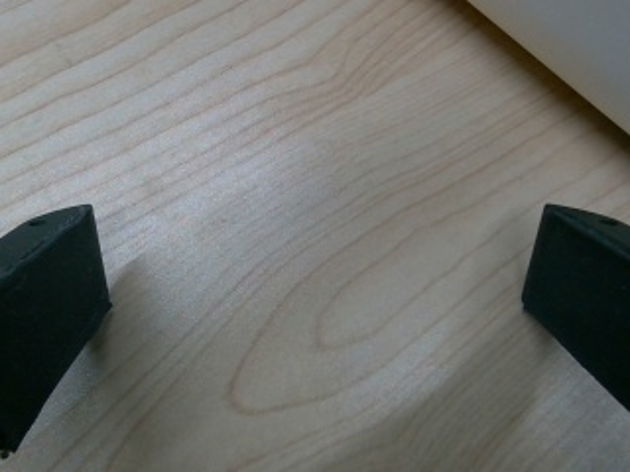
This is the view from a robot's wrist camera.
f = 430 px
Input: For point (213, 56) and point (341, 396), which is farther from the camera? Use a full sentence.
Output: Of point (213, 56) and point (341, 396), the one with the larger depth is point (213, 56).
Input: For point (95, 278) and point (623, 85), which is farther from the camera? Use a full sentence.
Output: Of point (95, 278) and point (623, 85), the one with the larger depth is point (623, 85).
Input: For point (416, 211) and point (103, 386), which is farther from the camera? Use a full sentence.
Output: Of point (416, 211) and point (103, 386), the one with the larger depth is point (416, 211).
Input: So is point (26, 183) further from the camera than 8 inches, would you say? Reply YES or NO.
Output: NO.
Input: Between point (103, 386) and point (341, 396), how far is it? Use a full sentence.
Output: Measured point to point, point (341, 396) and point (103, 386) are 2.1 inches apart.
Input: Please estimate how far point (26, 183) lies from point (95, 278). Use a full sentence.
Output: Point (26, 183) and point (95, 278) sit about 2.0 inches from each other.
